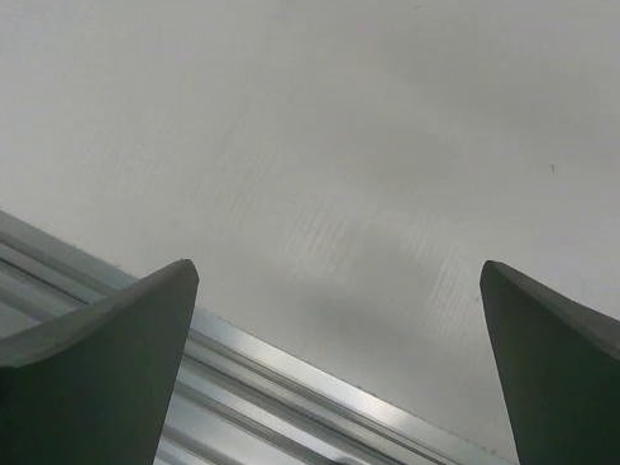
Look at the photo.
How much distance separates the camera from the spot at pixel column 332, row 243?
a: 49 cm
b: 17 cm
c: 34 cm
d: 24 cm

c

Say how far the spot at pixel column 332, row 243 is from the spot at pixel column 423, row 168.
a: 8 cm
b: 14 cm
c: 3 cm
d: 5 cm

a

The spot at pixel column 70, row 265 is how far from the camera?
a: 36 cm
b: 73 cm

a

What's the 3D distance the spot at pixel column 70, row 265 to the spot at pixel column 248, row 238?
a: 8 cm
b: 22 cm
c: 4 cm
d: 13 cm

d

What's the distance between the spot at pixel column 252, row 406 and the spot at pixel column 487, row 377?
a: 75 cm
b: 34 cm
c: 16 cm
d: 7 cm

c

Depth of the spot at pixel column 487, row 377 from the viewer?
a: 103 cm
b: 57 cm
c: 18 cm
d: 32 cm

d

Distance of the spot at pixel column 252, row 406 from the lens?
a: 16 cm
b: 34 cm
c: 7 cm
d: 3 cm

b

